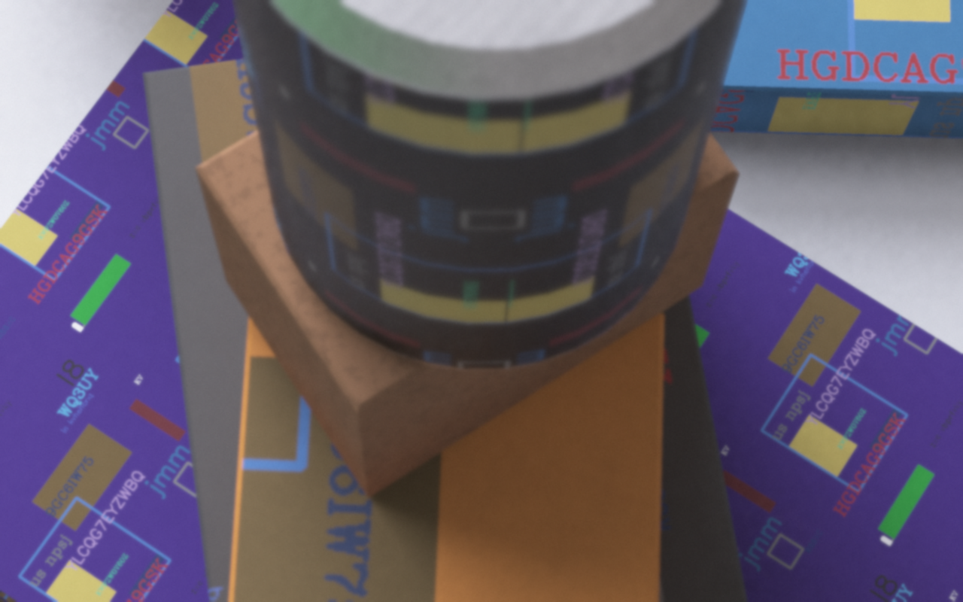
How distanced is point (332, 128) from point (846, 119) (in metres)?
0.335

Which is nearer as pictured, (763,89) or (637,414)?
(637,414)

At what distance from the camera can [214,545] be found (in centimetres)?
48.0

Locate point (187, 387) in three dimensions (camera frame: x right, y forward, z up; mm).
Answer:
(-57, 489, -17)

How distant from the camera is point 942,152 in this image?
633 millimetres

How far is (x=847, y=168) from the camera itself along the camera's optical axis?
63.1cm

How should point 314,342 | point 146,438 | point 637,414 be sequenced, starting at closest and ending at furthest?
1. point 314,342
2. point 637,414
3. point 146,438

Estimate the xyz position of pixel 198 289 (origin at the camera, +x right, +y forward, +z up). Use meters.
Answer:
(-0.055, 0.495, 0.002)

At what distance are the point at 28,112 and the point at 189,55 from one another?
0.169 feet

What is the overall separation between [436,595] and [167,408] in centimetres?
15.2

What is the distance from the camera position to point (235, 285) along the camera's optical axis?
1.475ft

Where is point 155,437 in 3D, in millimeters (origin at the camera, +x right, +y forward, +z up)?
(-74, 579, -31)

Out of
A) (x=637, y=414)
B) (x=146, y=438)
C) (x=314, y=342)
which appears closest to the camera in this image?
(x=314, y=342)

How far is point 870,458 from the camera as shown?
22.84 inches

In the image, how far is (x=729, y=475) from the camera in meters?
0.579

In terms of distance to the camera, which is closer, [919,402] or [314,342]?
[314,342]

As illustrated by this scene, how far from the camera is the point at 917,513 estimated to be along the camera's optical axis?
0.577 meters

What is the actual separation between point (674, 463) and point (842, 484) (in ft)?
0.338

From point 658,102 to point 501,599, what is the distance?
6.53 inches

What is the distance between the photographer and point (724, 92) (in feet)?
1.992

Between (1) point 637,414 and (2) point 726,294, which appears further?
(2) point 726,294

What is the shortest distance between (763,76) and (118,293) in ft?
0.528

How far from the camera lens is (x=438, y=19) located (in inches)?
10.96
